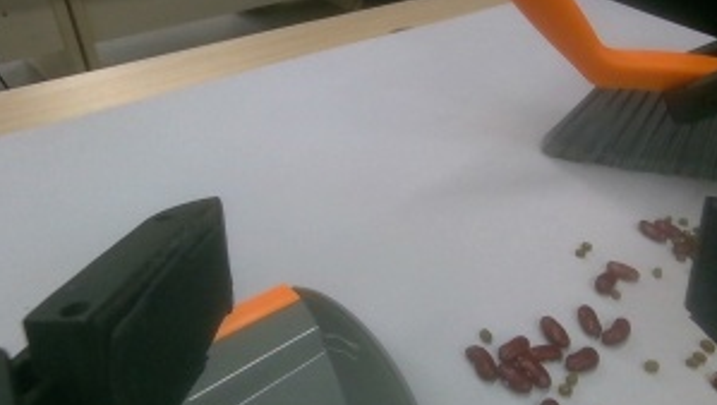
The actual distance between the grey bristles near (x=665, y=135) and the pan near (x=293, y=401) is close to 30 centimetres.
The spot at pixel (x=562, y=248) sits deeper in the scene than the pan near (x=293, y=401), by 7 centimetres.
The distance from the camera to the grey bristles near (x=665, y=135) is 34 centimetres.
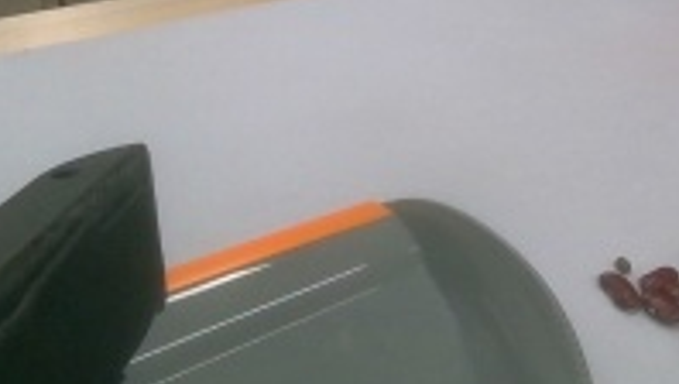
The actual distance between the spot at pixel (x=509, y=94) and the spot at pixel (x=629, y=183) is close to 8 centimetres.
The spot at pixel (x=529, y=90) sits deeper in the scene than the spot at pixel (x=629, y=183), by 7 centimetres.
The distance from the camera to the spot at pixel (x=663, y=56) is 39 centimetres.
